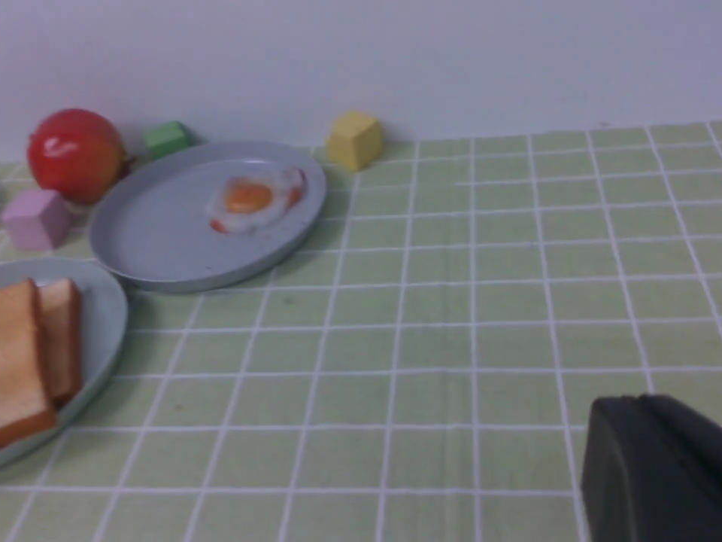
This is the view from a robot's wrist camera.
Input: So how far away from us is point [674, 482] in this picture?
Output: 3.4 in
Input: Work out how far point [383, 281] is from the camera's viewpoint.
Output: 18.7 in
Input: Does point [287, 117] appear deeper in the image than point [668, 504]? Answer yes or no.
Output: yes
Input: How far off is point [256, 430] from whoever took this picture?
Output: 15.3 in
